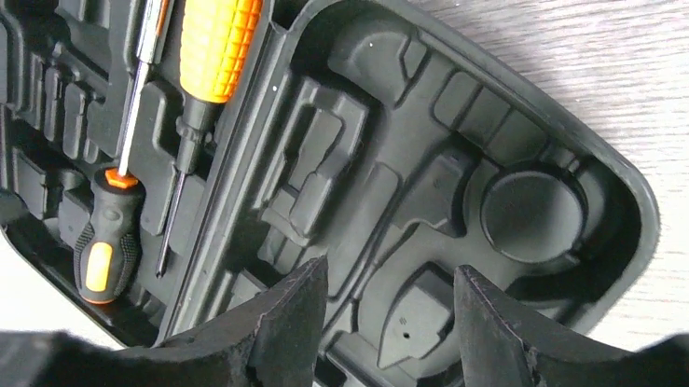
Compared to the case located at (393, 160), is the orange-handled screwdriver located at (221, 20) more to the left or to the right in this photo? left
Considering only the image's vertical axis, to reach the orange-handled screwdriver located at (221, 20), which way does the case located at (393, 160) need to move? up
